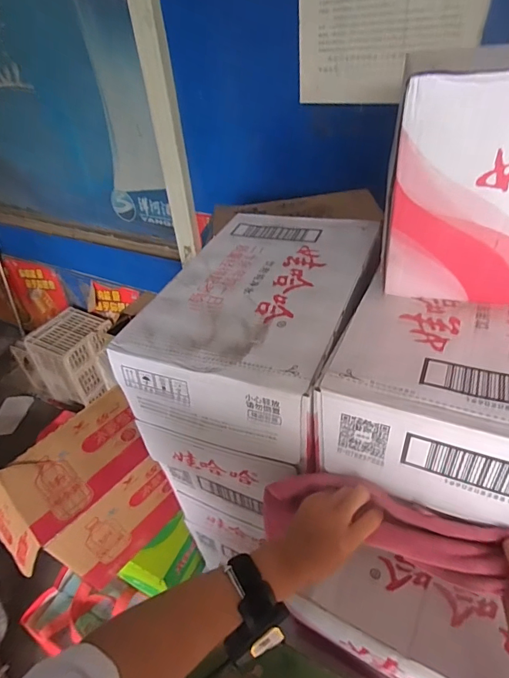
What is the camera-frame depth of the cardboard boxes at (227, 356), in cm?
61.1
